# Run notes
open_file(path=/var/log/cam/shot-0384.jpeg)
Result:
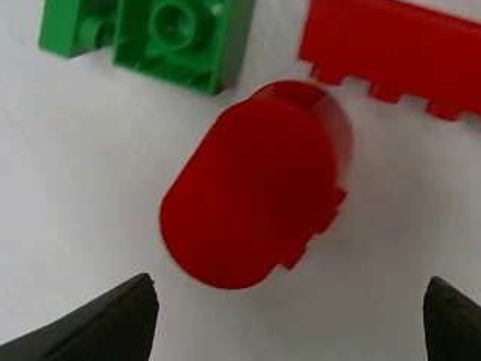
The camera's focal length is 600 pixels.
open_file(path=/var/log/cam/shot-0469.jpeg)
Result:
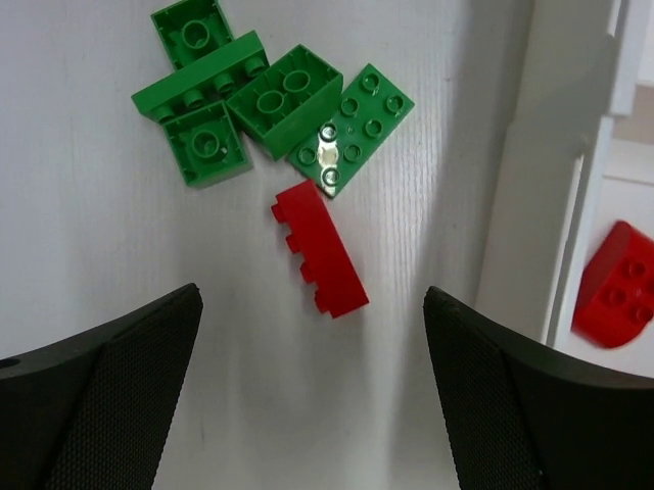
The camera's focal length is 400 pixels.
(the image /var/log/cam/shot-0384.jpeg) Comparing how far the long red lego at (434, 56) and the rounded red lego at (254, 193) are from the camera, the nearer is the long red lego.
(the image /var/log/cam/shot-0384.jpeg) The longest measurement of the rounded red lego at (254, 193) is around 0.068 m.
